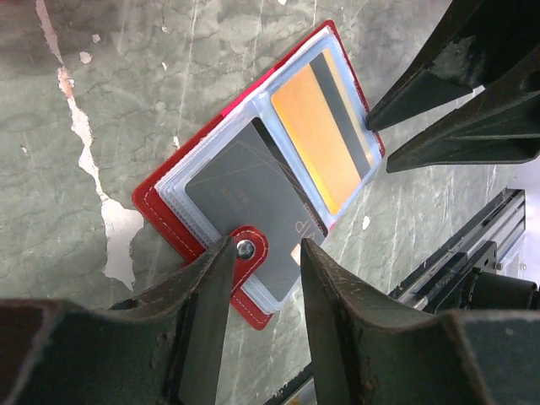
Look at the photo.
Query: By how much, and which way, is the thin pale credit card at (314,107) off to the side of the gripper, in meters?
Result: 0.023 right
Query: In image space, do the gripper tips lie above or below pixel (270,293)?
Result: above
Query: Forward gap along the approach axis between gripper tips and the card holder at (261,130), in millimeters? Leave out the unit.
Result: 52
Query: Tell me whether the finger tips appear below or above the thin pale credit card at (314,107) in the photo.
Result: below
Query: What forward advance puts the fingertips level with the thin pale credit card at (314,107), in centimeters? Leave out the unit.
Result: 8.1
